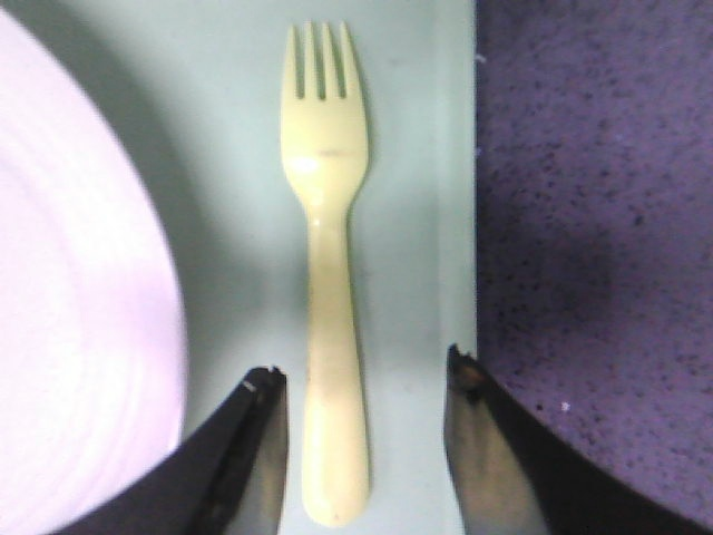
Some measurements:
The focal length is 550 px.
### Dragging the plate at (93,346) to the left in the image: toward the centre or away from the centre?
Away from the centre.

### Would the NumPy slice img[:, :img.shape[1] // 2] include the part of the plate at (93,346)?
Yes.

